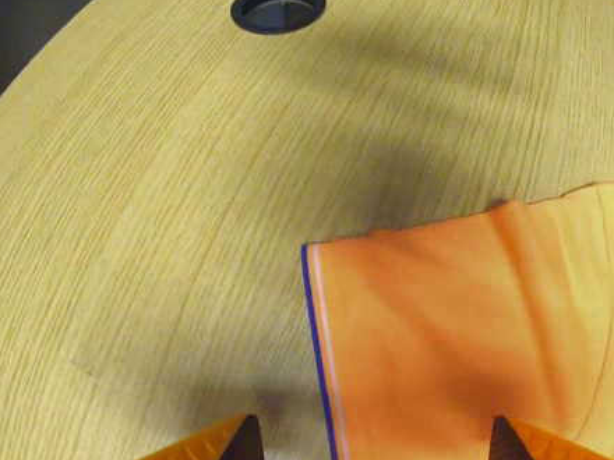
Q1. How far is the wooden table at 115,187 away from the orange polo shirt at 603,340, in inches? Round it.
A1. 8in

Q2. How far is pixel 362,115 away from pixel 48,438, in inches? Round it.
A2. 8in

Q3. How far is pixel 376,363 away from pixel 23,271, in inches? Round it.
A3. 6in

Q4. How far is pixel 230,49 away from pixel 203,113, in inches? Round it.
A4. 2in

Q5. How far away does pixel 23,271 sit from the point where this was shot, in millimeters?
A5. 178mm

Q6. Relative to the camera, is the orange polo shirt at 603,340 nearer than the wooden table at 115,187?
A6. yes

